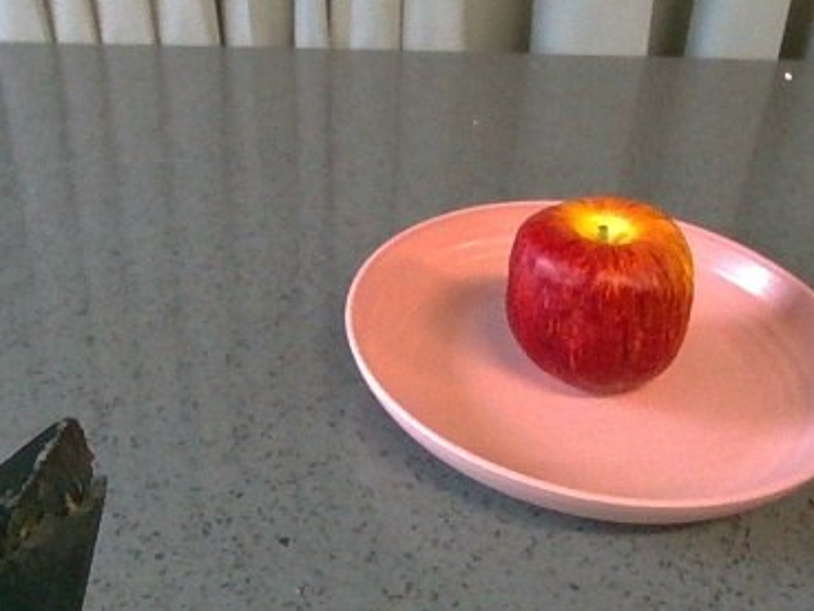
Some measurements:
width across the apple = 6.6 centimeters
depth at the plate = 36.1 centimeters
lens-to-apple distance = 30.2 centimeters
